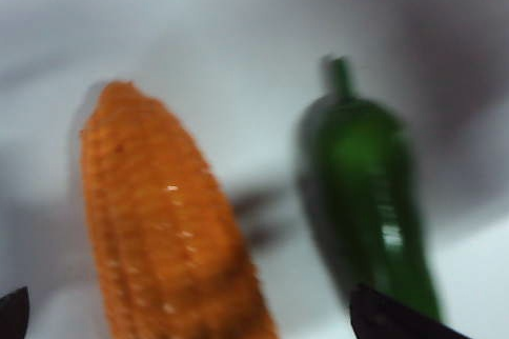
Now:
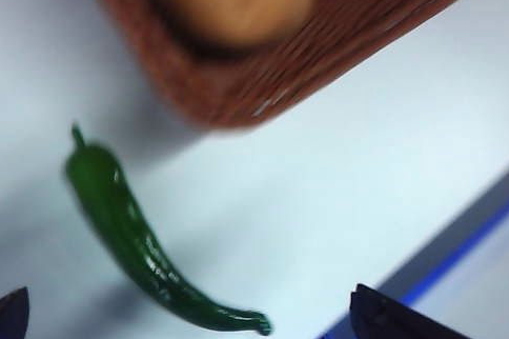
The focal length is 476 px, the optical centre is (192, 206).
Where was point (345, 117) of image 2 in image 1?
out of view
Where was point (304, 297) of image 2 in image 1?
out of view
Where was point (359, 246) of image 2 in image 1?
out of view
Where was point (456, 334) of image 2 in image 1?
on the gripper
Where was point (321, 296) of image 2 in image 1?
out of view
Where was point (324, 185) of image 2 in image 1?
out of view
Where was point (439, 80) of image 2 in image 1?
out of view
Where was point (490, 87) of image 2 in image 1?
out of view
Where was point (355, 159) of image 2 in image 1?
out of view
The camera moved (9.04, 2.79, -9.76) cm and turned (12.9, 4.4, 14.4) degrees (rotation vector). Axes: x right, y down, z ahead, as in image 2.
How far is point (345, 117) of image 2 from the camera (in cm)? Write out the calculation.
In image 1: out of view, so can't triangulate
Depth by eye ~ 34.2 cm
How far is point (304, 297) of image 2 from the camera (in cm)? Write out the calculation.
In image 1: out of view, so can't triangulate
Depth by eye ~ 30.1 cm
